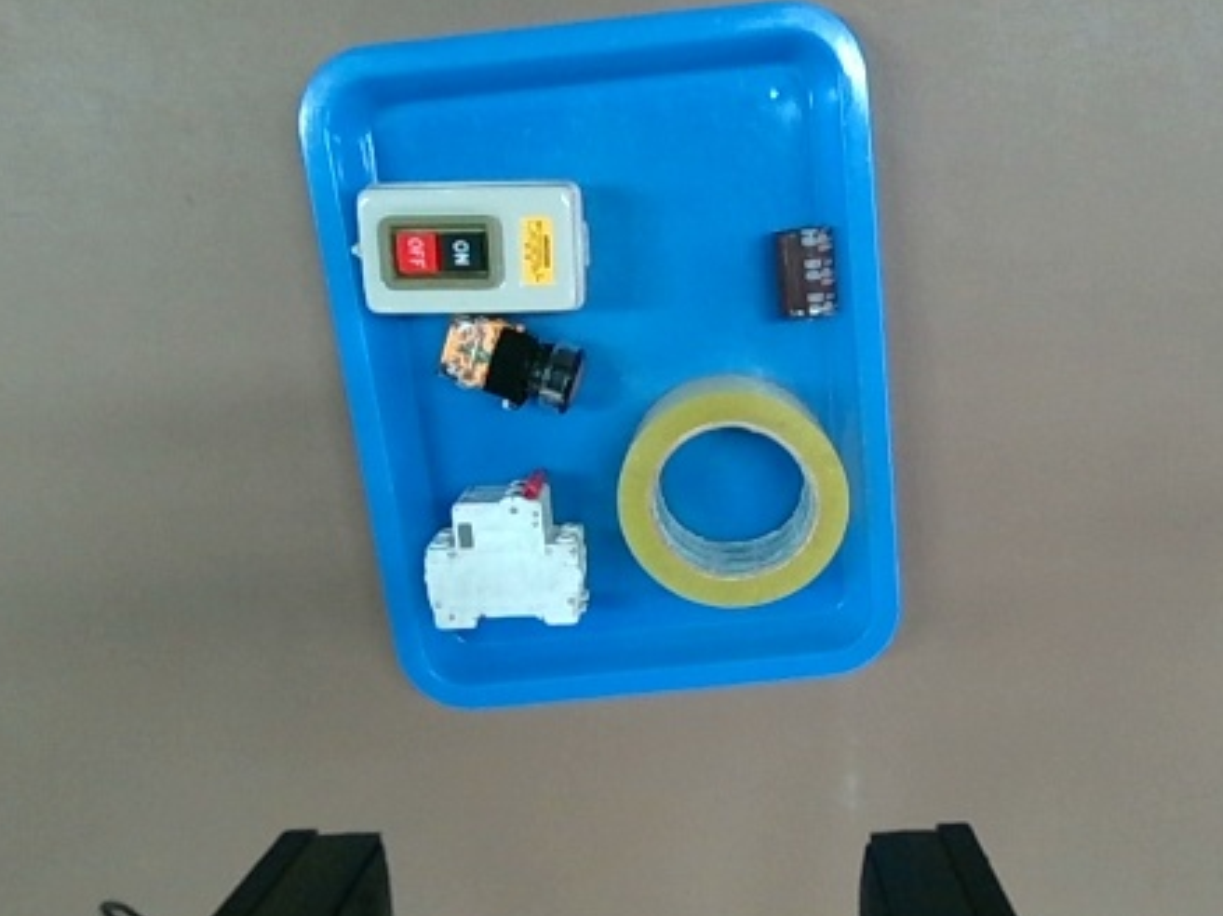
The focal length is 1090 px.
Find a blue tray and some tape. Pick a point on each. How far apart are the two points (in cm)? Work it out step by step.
Blue tray: at (707, 129), depth ≈ 52.8 cm
Tape: at (758, 571), depth ≈ 54.2 cm
Gap across the image ≈ 21.8 cm
Depth gap = 54.2 − 52.8 = 1.4 cm
Straight-line distance = √(gap across the image² + depth gap²) = √(21.8² + 1.4²) = 21.8 cm
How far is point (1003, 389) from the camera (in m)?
0.564
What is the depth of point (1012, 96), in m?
0.525
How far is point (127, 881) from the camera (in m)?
0.638
